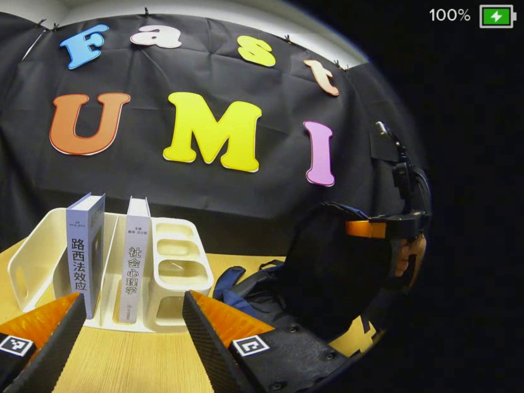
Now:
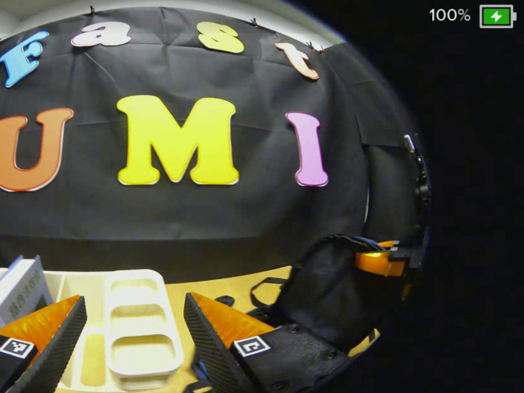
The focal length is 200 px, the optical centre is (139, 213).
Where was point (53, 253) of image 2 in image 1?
hidden
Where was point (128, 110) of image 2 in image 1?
[177, 102]
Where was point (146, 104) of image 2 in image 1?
[191, 99]
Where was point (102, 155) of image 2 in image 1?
[151, 135]
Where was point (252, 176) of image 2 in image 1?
[269, 168]
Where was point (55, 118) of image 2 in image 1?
[114, 100]
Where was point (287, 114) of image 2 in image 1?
[305, 123]
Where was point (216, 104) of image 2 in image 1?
[247, 107]
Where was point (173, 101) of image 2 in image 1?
[213, 100]
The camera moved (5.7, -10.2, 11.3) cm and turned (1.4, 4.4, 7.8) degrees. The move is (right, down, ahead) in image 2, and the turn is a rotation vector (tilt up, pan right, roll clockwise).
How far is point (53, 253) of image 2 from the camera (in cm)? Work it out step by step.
Same point in image 1: hidden, so can't triangulate
Depth by eye: about 55.0 cm
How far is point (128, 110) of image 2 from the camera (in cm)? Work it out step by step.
Same point in image 1: (177, 102)
Lens distortion: too large to triangulate
Depth by eye: about 47.9 cm
